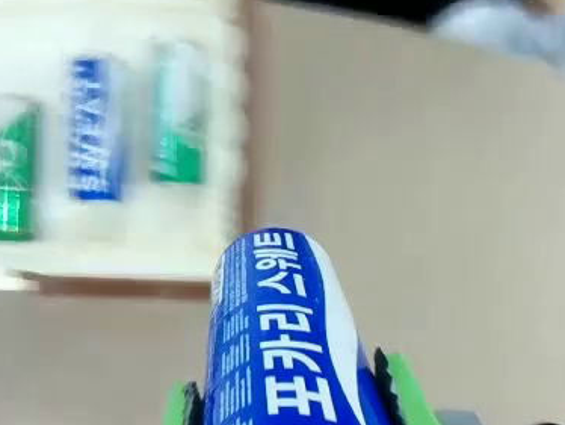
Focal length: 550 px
the blue can located at (286, 406) depth from viewpoint ... 10.7 centimetres.
the point at (414, 183) farther than the point at (203, 112) by ... 12.0 centimetres.
the point at (405, 241) camera range ... 59.0 centimetres.
